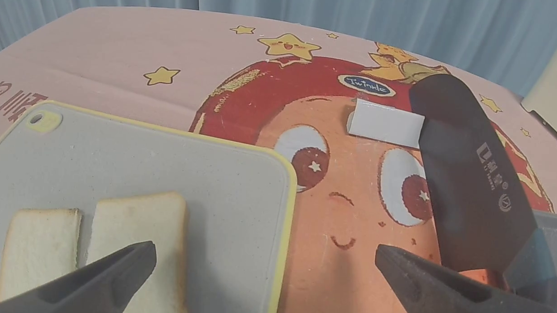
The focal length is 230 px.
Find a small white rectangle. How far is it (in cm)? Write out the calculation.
Location: (385, 123)
Opposite edges: (381, 141), (389, 106)
Span in pixels = sqrt((389 - 381)**2 + (141 - 106)**2) = 36 px
Actual span ~ 2.8 cm
Depth = focal length * actual span / span in pixels = 230 * 2.8 / 36 = 17.9 cm
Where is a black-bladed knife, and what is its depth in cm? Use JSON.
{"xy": [470, 177], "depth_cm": 10.6}
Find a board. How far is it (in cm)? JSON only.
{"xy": [105, 166], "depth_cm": 13.7}
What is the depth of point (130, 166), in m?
0.139
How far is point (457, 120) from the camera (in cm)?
12.9
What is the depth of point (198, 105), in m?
0.194
